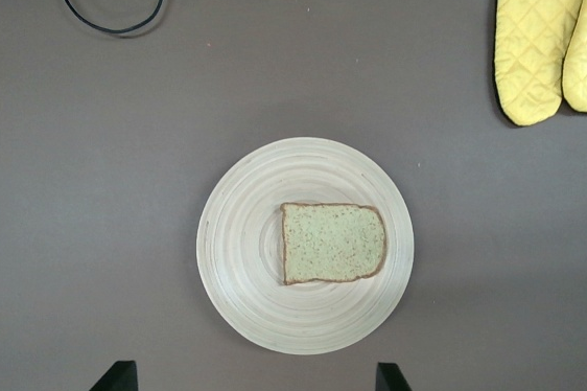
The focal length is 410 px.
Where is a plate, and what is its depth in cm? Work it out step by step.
Pixel: (317, 317)
Endpoints: (229, 323), (382, 170)
Apparent size = √((382 − 229)² + (323 − 170)²) = 216 px
Physical size ≈ 30.9 cm
Depth = focal length × physical size ÷ apparent size = 410 × 30.9 ÷ 216 = 58.7 cm
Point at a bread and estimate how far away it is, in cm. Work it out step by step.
Pixel: (335, 242)
Endpoints: (283, 244), (386, 240)
Apparent size = √((386 − 283)² + (244 − 240)²) = 103 px
Physical size ≈ 14.4 cm
Depth = focal length × physical size ÷ apparent size = 410 × 14.4 ÷ 103 = 57.3 cm
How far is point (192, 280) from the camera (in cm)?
60.5
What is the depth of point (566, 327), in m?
0.62
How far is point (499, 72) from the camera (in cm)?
59.0
